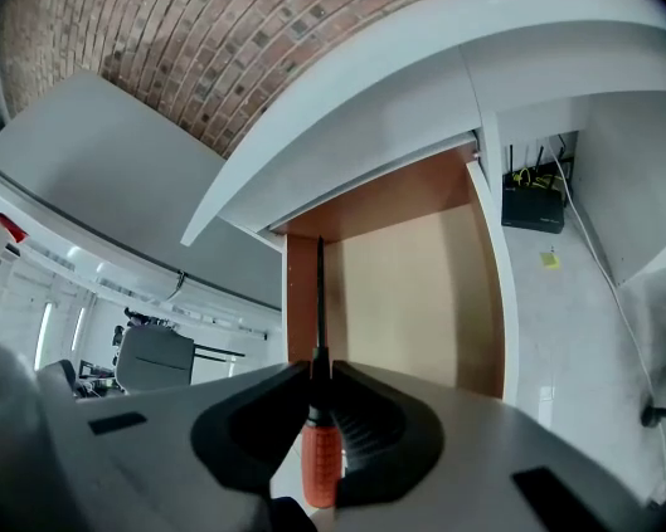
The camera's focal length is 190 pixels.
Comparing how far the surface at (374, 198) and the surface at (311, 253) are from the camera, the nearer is the surface at (374, 198).
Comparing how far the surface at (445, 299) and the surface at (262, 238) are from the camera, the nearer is the surface at (445, 299).
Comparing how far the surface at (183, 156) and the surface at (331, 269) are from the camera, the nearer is the surface at (331, 269).
